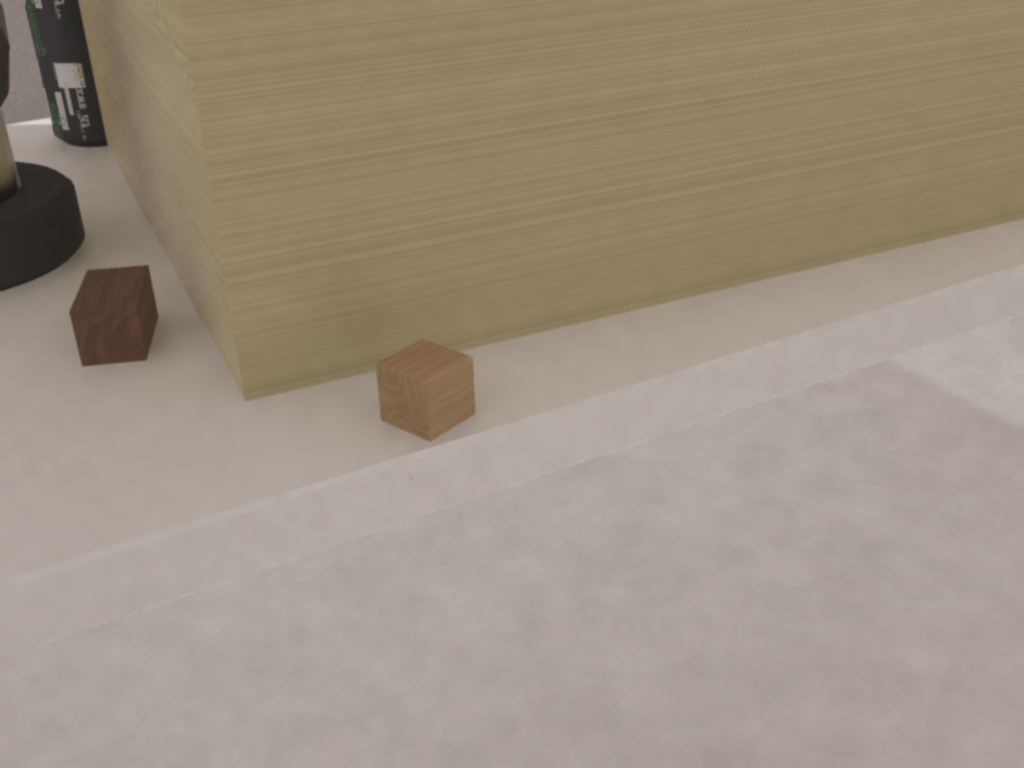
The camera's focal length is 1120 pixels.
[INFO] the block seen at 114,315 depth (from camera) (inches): 19.2
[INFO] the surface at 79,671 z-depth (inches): 48.3
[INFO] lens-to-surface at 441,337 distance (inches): 19.4
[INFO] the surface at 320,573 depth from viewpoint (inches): 53.7
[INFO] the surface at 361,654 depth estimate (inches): 48.7
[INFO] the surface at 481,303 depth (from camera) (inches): 19.5
